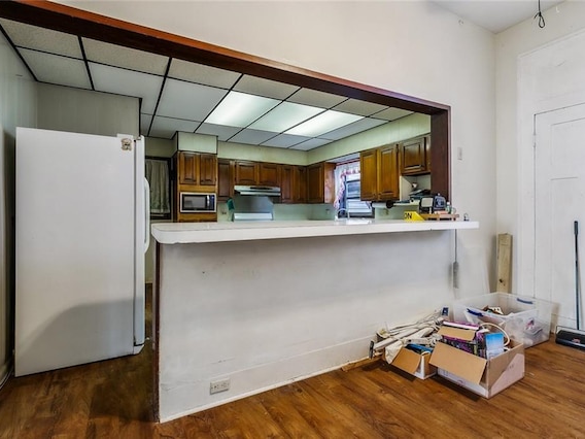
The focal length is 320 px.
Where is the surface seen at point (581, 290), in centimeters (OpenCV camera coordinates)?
(255, 62, 286)

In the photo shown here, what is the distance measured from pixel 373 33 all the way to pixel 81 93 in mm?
2951

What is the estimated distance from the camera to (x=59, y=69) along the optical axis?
279 cm

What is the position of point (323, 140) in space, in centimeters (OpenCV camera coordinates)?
(55, -138, 556)

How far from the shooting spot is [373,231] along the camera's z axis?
210 centimetres

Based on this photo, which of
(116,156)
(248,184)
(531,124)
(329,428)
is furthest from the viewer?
(248,184)

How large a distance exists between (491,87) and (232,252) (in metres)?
3.28

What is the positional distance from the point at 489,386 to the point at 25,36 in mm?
3962

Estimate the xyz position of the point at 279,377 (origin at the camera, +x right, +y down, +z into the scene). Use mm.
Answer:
(-88, 1061, 2115)

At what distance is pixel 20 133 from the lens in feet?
7.14

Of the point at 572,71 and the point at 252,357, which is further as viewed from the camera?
the point at 572,71

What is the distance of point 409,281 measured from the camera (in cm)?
276

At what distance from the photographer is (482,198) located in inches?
129

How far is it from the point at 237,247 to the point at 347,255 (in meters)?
0.89

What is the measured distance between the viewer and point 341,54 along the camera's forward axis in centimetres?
236

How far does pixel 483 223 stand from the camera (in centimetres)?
330

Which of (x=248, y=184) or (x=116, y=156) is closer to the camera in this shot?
(x=116, y=156)

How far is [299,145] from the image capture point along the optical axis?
236 inches

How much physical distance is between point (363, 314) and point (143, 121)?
3.84 m

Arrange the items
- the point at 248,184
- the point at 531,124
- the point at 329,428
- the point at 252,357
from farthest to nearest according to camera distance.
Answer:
1. the point at 248,184
2. the point at 531,124
3. the point at 252,357
4. the point at 329,428

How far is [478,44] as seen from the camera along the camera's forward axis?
329cm

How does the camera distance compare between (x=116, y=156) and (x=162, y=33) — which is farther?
(x=116, y=156)

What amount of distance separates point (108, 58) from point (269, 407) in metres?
2.92
